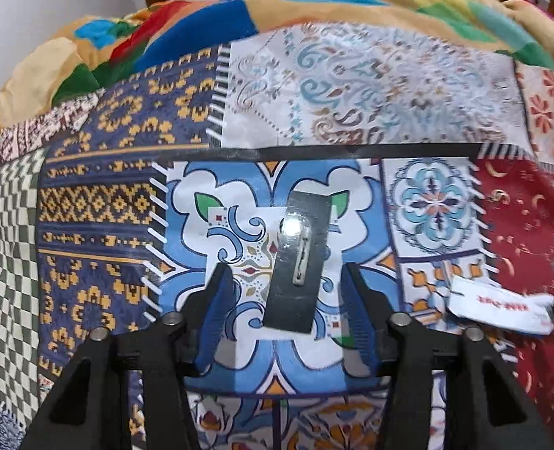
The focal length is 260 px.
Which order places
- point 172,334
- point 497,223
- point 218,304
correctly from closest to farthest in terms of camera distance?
point 172,334
point 218,304
point 497,223

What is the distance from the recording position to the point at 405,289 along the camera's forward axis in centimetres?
11.6

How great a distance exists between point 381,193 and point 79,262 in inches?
7.35

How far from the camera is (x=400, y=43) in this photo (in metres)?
0.128

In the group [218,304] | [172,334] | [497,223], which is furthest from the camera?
[497,223]

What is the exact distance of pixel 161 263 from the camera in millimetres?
127

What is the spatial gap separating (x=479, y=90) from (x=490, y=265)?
0.401 feet

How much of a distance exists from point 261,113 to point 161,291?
11.4 centimetres

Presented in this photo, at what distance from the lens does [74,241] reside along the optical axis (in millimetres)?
129

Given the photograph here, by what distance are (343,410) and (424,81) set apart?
18.8 cm

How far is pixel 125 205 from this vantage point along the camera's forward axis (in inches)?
5.26

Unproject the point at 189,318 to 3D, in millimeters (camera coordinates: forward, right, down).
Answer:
(85, -31, 33)

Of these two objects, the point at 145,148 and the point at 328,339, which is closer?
the point at 328,339

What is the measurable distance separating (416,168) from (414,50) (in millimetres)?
85

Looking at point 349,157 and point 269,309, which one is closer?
point 269,309

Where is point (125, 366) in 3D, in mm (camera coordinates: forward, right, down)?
(67, -51, 49)

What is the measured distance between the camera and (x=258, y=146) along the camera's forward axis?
0.461 ft

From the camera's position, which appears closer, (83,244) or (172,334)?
(172,334)

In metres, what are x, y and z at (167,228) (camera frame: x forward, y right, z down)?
(0.132, -0.060, 0.002)

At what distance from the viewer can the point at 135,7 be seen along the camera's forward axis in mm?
1448

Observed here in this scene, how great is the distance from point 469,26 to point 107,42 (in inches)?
20.05

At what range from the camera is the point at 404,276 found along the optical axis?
0.390 feet

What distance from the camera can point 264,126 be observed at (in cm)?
14.1
